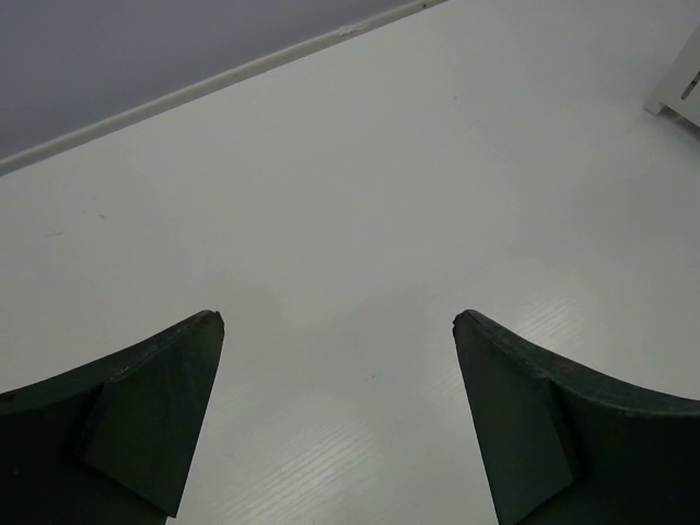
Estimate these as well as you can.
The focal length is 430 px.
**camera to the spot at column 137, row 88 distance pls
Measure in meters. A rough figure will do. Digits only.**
0.60

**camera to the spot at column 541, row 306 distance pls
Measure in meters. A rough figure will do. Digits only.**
0.41

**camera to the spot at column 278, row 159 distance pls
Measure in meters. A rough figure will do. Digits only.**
0.53

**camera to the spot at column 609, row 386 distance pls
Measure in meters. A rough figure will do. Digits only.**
0.08

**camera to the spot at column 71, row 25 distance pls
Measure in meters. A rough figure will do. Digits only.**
0.50

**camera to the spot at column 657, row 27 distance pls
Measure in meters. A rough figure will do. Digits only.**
0.61

